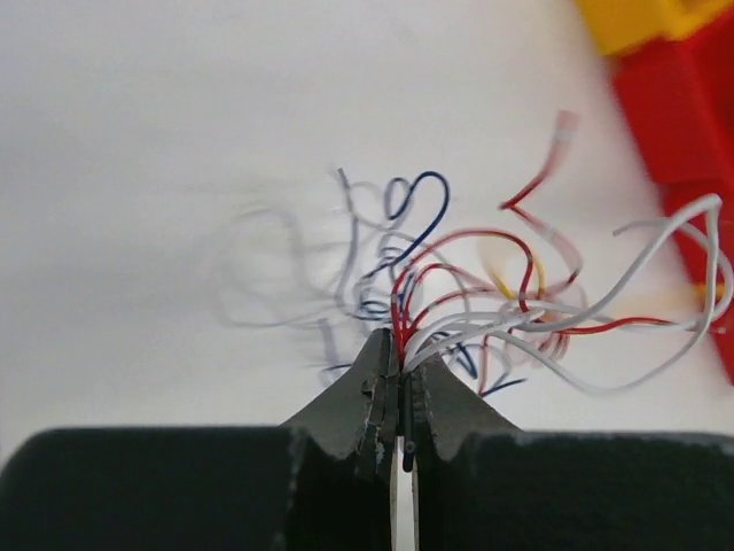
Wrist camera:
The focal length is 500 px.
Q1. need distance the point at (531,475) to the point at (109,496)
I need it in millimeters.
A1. 26 millimeters

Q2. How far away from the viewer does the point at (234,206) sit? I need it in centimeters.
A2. 32.8 centimeters

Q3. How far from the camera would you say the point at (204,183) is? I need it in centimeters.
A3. 32.2 centimeters

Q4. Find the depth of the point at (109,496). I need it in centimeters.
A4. 3.2 centimeters

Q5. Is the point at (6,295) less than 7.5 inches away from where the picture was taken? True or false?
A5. False

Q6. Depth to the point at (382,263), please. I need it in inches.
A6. 14.1 inches

